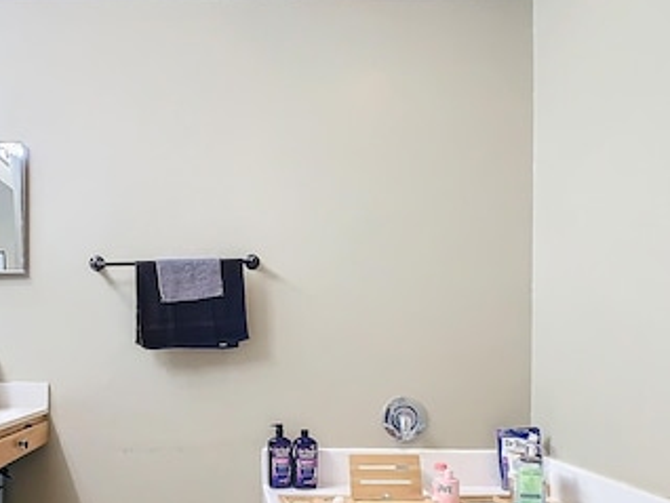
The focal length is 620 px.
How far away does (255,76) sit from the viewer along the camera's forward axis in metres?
2.47

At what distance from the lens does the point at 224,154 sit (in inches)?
95.0

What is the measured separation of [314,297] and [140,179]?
808mm

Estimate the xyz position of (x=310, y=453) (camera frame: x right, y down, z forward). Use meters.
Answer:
(-0.09, 0.72, 2.15)

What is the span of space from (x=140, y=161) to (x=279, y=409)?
1.09 metres

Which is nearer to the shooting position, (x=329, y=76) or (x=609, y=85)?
(x=609, y=85)

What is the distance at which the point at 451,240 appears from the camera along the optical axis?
252 centimetres

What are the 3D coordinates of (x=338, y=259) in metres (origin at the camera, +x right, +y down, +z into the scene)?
(0.00, 0.04, 2.44)

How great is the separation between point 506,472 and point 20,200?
2.02 m

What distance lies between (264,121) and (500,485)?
161 centimetres

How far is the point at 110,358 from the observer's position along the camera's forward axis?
2224 mm

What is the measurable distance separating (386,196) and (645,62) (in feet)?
2.86

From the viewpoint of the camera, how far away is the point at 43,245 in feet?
7.31

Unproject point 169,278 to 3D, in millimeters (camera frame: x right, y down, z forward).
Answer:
(-607, 98, 2213)

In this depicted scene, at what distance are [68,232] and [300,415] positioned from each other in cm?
113

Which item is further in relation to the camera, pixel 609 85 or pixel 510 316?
pixel 510 316

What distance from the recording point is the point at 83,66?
2.36 m

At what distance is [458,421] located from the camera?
2429 mm

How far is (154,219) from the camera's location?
2329 millimetres

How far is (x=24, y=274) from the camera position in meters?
2.19
